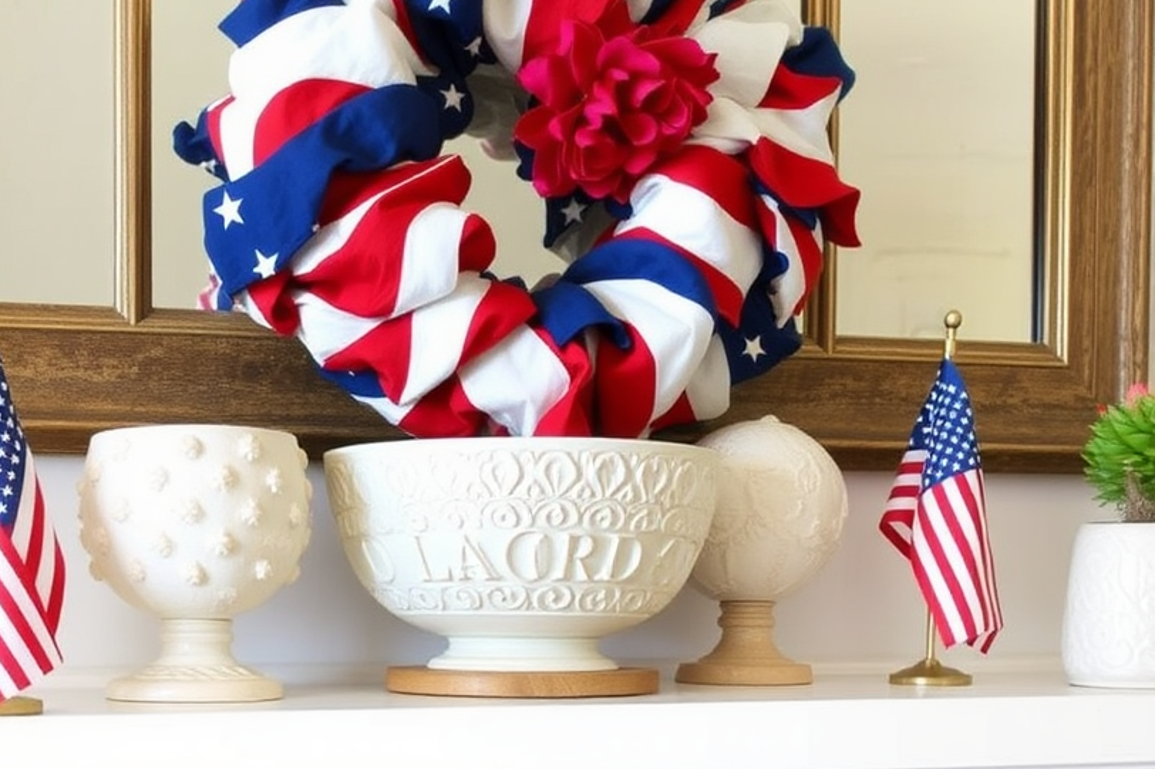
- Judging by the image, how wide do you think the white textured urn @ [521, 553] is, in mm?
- 225mm.
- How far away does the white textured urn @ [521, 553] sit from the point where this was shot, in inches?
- 74.3in.
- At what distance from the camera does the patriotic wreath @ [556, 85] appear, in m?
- 1.921m.
